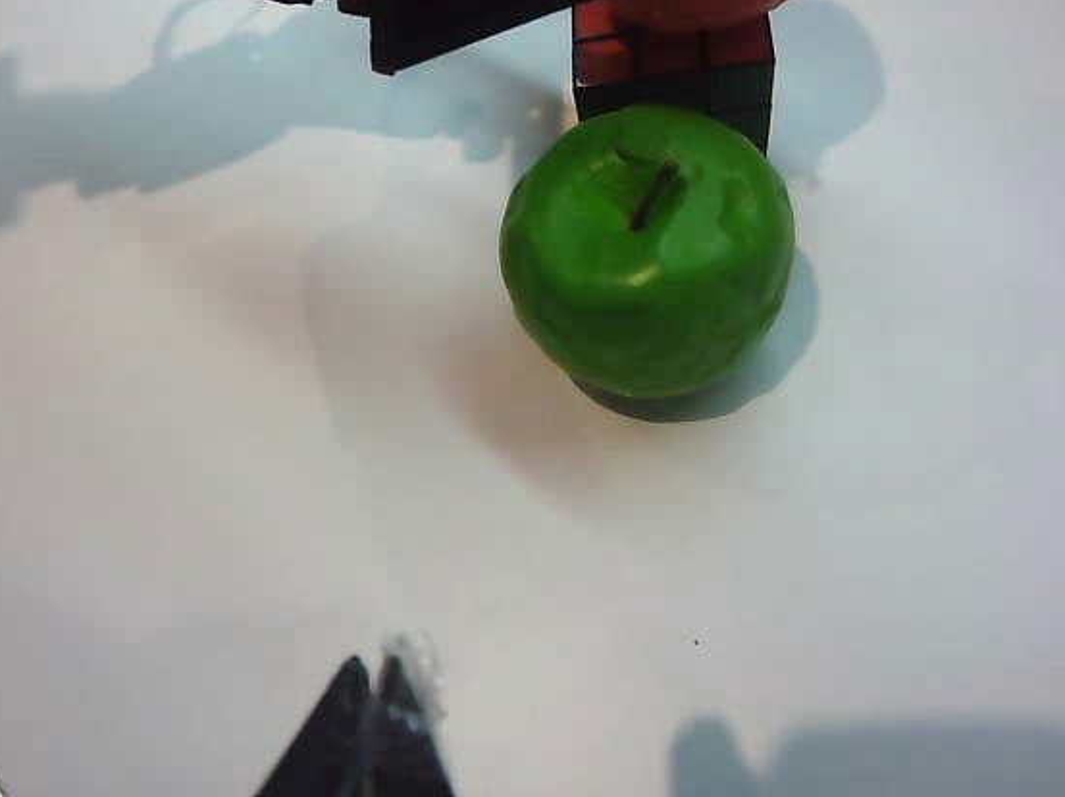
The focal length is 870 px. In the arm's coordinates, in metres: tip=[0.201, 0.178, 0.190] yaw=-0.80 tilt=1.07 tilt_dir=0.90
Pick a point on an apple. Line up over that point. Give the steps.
Apple: pixel (648, 233)
Spot straight below the gripper: (572, 762)
Error right in the image ≈ 0.033 m
Error up in the image ≈ 0.116 m
Image right, in the arm's axes = (cos(yaw), sin(yaw)) = (cos(-0.80), sin(-0.80)) = (0.697, -0.717)
Image up, in the arm's axes = (-sin(yaw), cos(yaw)) = (0.717, 0.697)
Move = error right × image right + error up × image up = 0.033 × (0.697, -0.717) + 0.116 × (0.717, 0.697) = (0.106, 0.057) m
New position = tip + move = (0.201, 0.178) + (0.106, 0.057) = (0.307, 0.235) m
Distance to move = √(0.106² + 0.057²) = 0.120 m
Lined up already (within 0.02 m)? 0.120 ≥ 0.02, so no
